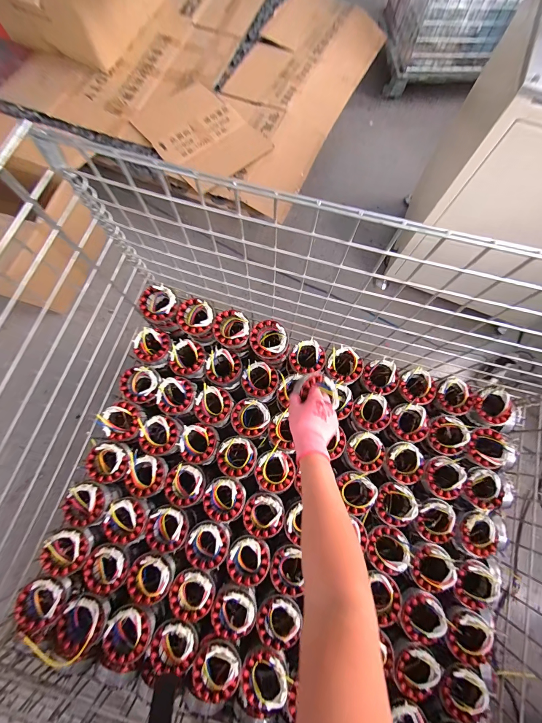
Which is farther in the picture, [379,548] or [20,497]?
[379,548]

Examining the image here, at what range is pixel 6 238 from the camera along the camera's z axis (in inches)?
14.33

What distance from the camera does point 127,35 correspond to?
113.5 cm

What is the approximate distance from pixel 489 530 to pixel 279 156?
4.081 feet

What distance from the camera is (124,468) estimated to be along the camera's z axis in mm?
647

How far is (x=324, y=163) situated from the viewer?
1.360 metres

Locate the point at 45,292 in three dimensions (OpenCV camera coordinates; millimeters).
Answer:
(-331, -102, 440)

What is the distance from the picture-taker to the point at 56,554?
605 mm

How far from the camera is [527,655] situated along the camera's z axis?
1.809 feet

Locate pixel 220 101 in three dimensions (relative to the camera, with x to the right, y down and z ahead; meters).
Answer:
(-0.191, -0.980, 1.131)

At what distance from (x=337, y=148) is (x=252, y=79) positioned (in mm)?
450

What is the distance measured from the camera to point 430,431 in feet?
2.266

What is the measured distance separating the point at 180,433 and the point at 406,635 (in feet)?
1.968

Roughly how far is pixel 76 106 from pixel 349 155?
1121 millimetres

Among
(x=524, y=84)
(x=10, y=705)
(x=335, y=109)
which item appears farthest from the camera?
(x=335, y=109)

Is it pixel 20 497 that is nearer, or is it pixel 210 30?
pixel 20 497

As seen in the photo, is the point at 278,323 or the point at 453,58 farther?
the point at 453,58

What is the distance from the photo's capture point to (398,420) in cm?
68.9

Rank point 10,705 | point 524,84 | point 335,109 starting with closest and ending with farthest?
point 10,705 < point 524,84 < point 335,109

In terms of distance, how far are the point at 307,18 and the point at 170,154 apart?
2.921ft

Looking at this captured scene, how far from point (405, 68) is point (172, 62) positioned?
1.004 metres

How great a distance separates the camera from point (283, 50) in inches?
47.63

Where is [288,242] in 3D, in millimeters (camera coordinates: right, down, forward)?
(76, -520, 1311)
